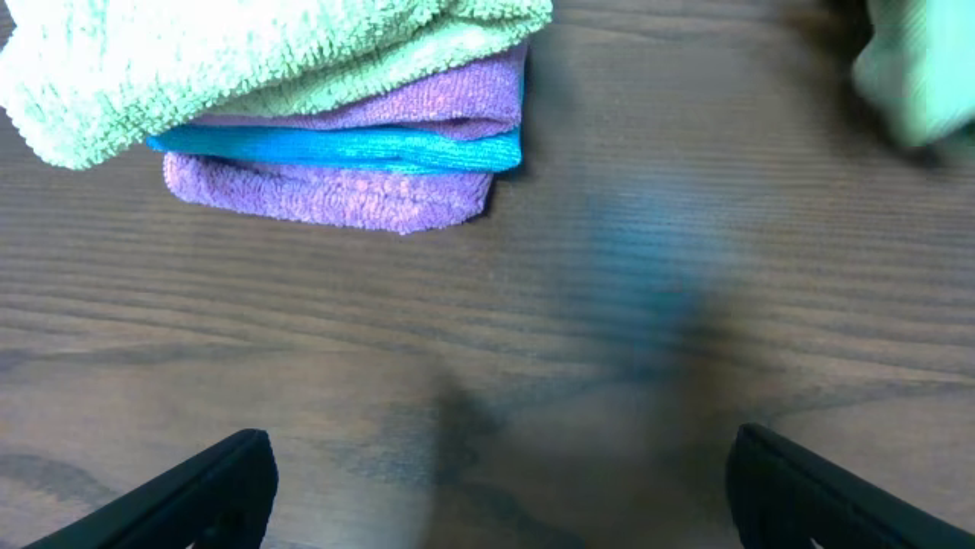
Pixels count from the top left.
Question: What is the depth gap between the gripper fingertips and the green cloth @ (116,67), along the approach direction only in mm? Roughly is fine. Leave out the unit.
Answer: 78

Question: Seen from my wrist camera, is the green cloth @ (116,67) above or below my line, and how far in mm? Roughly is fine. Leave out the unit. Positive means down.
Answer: -64

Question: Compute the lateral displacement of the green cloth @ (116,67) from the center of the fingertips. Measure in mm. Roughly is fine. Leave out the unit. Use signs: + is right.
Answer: -105

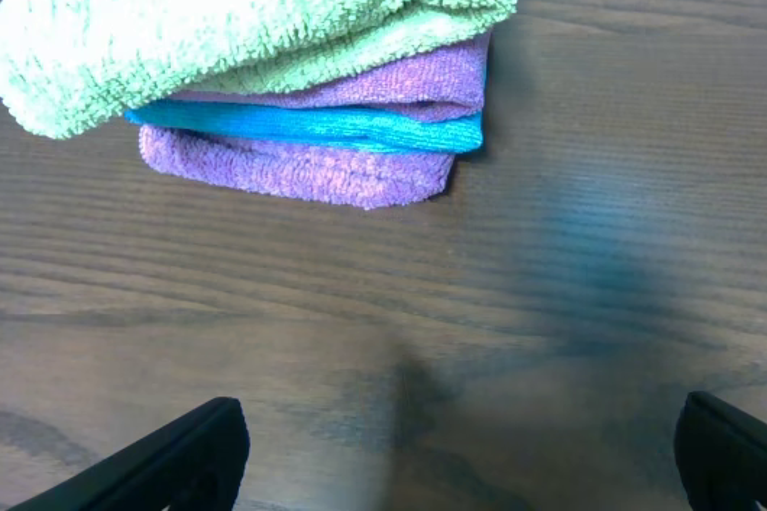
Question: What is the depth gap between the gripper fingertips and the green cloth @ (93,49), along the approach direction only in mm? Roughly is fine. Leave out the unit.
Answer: 77

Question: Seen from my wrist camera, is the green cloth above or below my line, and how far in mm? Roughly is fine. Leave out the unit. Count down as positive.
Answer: -65

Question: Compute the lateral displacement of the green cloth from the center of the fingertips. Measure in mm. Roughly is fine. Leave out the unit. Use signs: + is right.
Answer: -104

